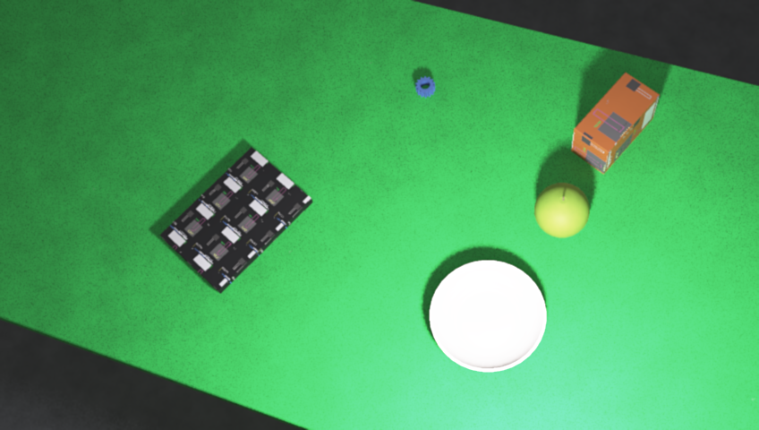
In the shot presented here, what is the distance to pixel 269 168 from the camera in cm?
160.5

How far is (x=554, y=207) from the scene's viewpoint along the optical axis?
1.462 metres

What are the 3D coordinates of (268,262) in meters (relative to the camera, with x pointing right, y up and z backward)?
(-0.170, -0.074, -1.558)

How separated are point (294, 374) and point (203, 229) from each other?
273 mm

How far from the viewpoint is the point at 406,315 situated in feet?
4.920

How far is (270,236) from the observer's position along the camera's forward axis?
1.559m

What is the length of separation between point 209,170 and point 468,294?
46.8 centimetres

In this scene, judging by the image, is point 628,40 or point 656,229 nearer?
point 656,229

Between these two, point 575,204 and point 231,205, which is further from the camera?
point 231,205

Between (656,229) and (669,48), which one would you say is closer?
(656,229)

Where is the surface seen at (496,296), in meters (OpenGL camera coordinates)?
(0.172, -0.121, -1.491)

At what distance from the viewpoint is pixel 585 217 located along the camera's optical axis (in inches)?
57.93

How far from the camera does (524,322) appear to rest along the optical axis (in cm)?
146.6

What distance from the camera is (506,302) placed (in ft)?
4.874

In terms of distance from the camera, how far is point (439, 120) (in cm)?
162.0

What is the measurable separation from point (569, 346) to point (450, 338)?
171mm

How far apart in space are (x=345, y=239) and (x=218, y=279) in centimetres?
20.3
